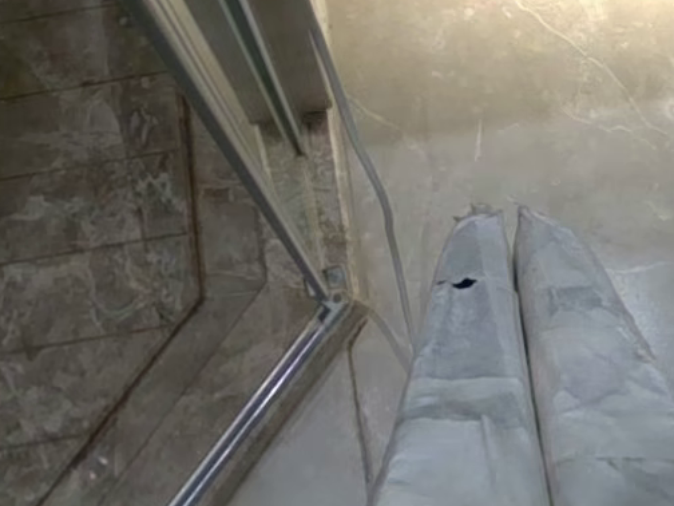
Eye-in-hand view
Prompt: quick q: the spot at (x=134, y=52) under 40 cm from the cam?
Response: No.

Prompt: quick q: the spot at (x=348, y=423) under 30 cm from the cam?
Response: No.

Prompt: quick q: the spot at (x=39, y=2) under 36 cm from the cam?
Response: No.

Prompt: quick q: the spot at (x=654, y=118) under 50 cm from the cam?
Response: No.

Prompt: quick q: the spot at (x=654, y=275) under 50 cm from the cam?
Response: No.

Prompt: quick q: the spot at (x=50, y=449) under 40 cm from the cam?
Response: No.

